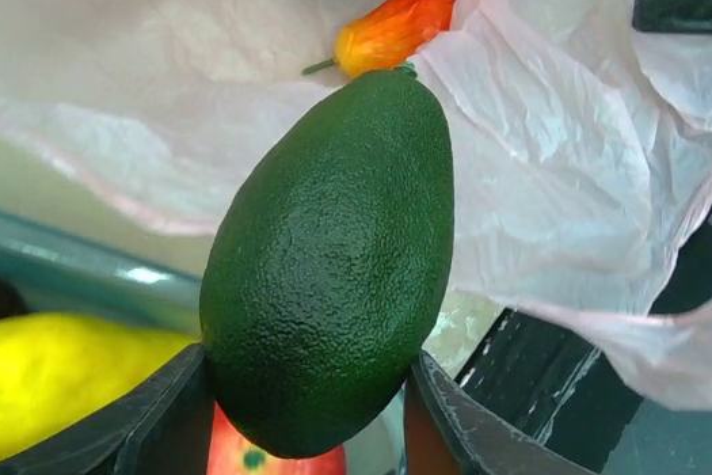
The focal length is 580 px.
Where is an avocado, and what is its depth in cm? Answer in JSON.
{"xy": [334, 244], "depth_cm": 11.6}
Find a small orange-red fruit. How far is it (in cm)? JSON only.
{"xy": [395, 27], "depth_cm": 31.8}
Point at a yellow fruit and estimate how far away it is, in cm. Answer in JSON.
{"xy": [30, 380], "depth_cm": 20.8}
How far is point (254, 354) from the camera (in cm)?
11.7
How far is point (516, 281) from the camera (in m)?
0.21
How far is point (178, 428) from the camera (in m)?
0.10
